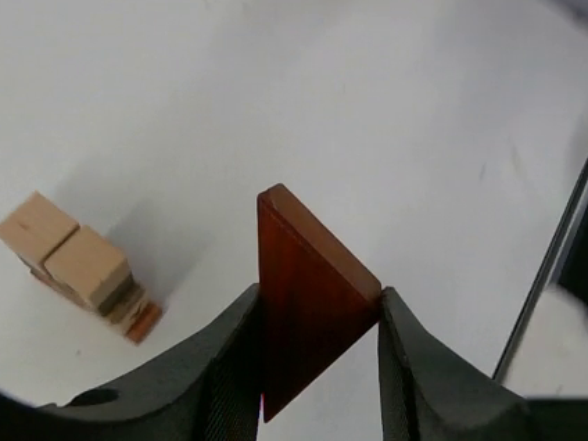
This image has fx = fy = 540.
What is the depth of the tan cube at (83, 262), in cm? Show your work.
Physical span ≈ 3.9 cm
Edges: (61, 246), (118, 288)
Span in the image = √((118 - 61)² + (288 - 246)²) = 71 px
Distance = focal length · physical span / span in the image = 540 · 3.9 / 71 = 29.7 cm
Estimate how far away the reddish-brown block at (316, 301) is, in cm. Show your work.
Physical span ≈ 3.0 cm
Edges: (263, 303), (379, 299)
Span in the image = √((379 - 263)² + (303 - 299)²) = 116 px
Distance = focal length · physical span / span in the image = 540 · 3.0 / 116 = 14.0 cm
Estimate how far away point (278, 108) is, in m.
0.502
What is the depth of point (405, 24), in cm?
58.9
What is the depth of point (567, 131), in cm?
60.4
